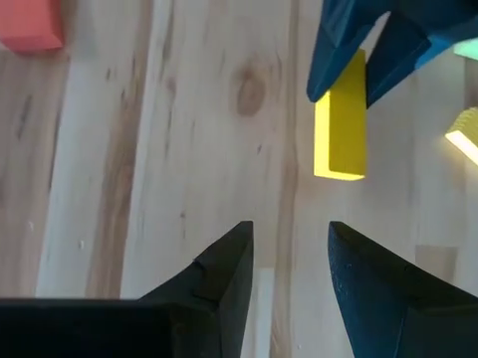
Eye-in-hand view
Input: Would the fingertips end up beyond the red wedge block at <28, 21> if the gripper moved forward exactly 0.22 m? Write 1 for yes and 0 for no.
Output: 1
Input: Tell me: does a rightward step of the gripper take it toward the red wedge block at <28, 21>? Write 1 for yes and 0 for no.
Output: 0
